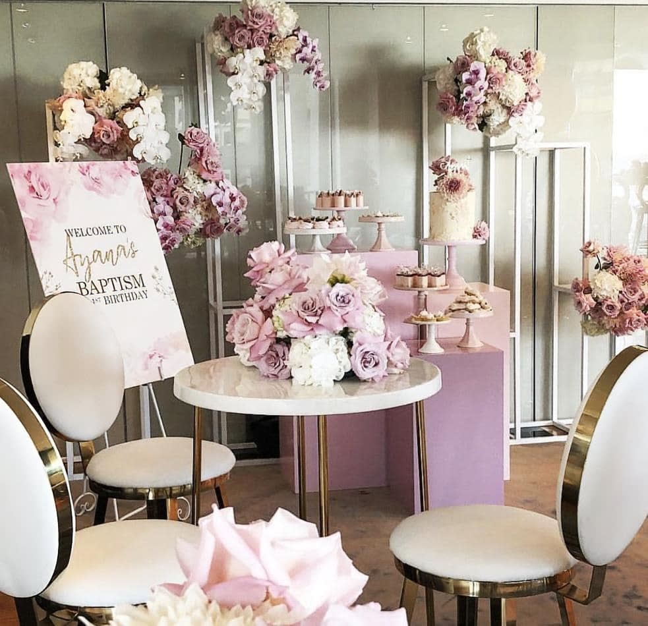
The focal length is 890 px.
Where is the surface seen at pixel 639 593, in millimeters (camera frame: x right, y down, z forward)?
(1071, 954, 3016)

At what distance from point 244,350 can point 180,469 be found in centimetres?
43

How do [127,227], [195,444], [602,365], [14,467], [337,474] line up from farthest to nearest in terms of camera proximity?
[602,365] > [337,474] > [127,227] > [195,444] > [14,467]

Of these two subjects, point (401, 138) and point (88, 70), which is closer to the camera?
point (88, 70)

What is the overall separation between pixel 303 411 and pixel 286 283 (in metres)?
0.41

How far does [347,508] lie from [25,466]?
7.79 feet

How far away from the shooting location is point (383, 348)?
2270mm

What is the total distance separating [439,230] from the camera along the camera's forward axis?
4113mm

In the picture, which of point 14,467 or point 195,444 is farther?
point 195,444

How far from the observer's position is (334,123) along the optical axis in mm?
4648

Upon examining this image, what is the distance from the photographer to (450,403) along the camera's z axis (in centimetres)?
364

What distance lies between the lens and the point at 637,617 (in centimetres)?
283

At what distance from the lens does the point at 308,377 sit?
2.22 m

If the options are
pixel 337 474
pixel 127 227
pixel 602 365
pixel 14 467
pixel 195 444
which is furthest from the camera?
pixel 602 365

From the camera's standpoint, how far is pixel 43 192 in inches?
130

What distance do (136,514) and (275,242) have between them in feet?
6.00

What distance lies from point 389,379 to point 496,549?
58 cm

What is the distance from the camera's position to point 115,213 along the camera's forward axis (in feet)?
11.3

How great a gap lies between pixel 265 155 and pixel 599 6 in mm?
2023

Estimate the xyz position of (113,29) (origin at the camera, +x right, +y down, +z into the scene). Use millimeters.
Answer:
(-1046, -1411, 4410)

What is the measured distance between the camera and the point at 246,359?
243 centimetres

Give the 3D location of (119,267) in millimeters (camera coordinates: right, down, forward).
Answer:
(-784, -173, 3402)
